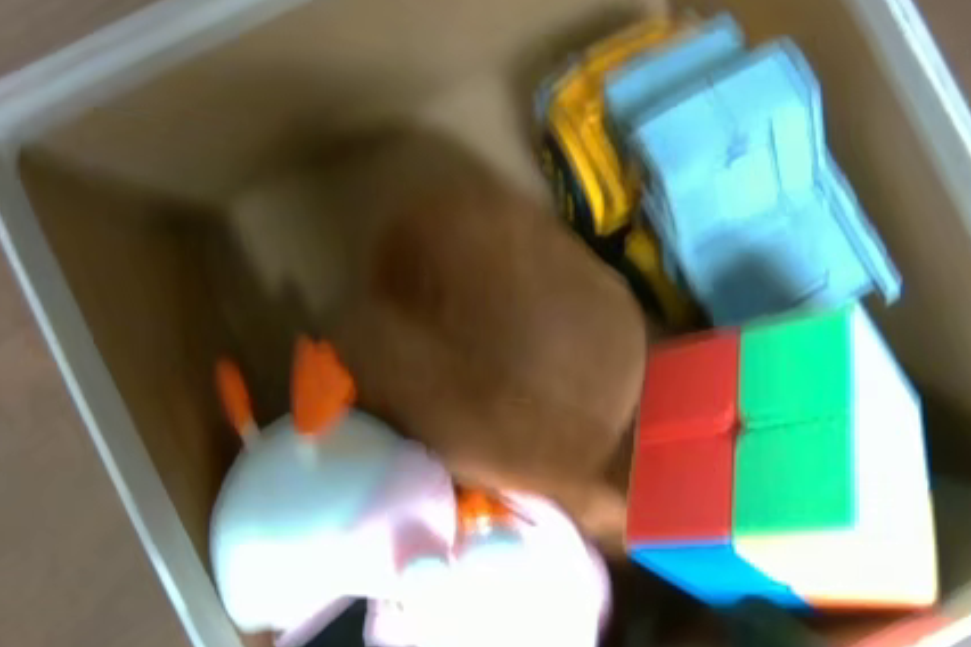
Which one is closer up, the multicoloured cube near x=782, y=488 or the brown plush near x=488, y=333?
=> Of the multicoloured cube near x=782, y=488 and the brown plush near x=488, y=333, the lower depth value goes to the multicoloured cube.
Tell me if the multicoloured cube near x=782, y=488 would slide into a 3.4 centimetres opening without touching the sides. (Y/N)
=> N.
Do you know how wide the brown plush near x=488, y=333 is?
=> To grasp the brown plush near x=488, y=333, the gripper must open about 7.3 centimetres.
